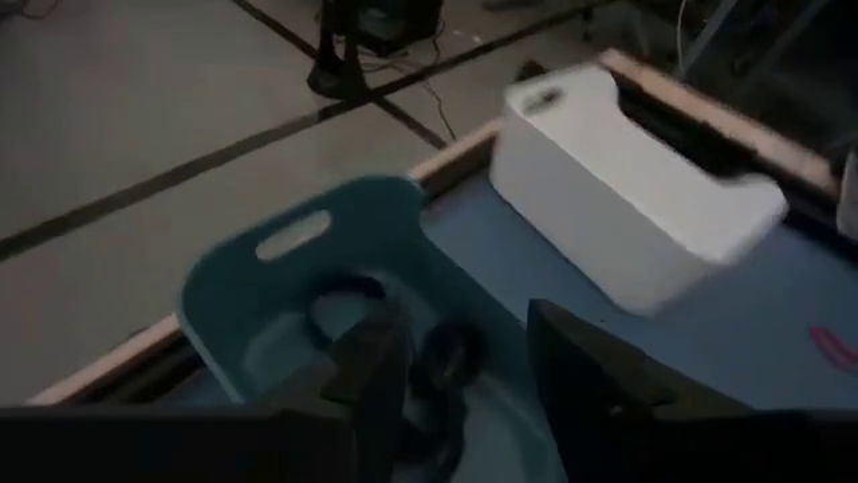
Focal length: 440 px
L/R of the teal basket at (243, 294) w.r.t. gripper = left
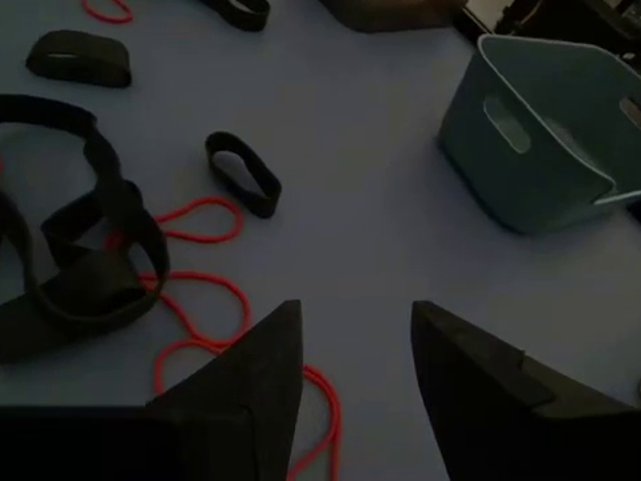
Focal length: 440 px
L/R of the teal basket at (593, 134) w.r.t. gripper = right
